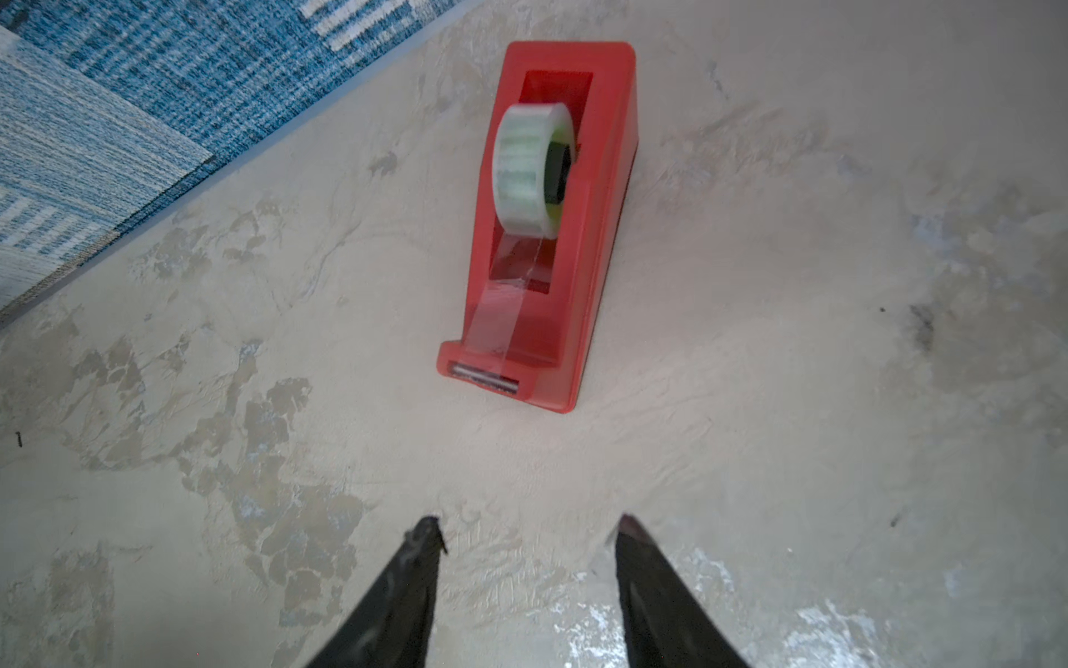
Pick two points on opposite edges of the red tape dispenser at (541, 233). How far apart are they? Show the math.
Actual size: about 14.3 cm
Opposite edges: (505, 395), (584, 42)
Size in pixels = sqrt((584 - 505)^2 + (395 - 42)^2) = 362 px
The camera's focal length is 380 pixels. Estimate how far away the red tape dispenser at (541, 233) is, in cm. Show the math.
Depth = focal length * actual size / size in pixels = 380 * 14.3 / 362 = 15.0 cm
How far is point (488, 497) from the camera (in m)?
0.215
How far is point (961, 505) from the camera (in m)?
0.161
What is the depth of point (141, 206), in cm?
34.8
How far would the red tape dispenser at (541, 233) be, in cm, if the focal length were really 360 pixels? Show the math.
Depth = focal length * actual size / size in pixels = 360 * 14.3 / 362 = 14.2 cm
